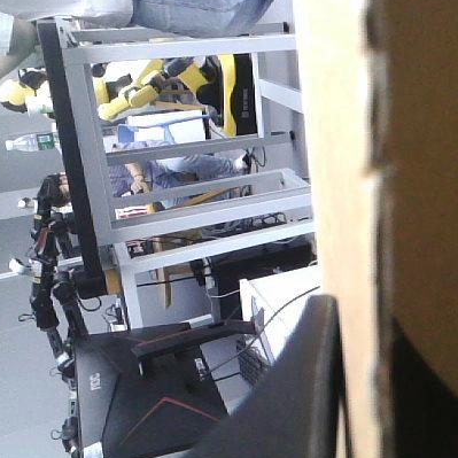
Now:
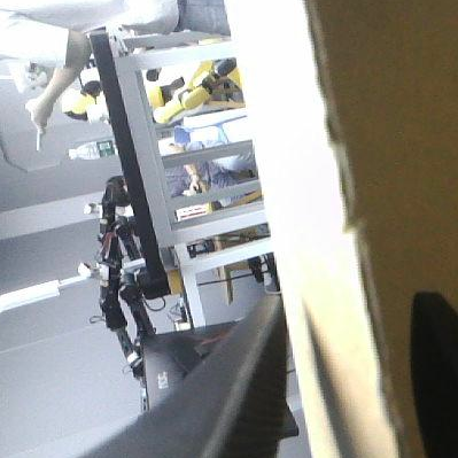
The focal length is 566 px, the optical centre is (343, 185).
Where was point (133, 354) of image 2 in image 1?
[64, 355]
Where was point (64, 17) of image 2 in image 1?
[11, 4]
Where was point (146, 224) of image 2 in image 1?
[86, 221]
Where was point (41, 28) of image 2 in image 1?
out of view
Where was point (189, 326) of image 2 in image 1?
[125, 328]
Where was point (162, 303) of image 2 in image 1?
[98, 303]
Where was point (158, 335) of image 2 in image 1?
[92, 336]
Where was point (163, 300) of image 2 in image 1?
[99, 300]
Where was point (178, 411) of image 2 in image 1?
on the gripper
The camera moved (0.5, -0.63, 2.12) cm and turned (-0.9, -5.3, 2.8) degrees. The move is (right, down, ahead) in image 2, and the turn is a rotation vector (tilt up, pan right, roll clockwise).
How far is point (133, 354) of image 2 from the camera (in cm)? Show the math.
Same point in image 1: (64, 355)
Lens distortion: small
With the camera's turn undone = (64, 355) rotated by (0.9, 5.3, -2.8) degrees = (135, 351)
Disparity in y = 351 - 354 = -3 px, too small to triangulate
Estimated depth: about 198.0 cm
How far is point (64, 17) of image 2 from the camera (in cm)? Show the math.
Same point in image 1: (11, 4)
Lens distortion: too large to triangulate
Estimated depth: about 178.5 cm
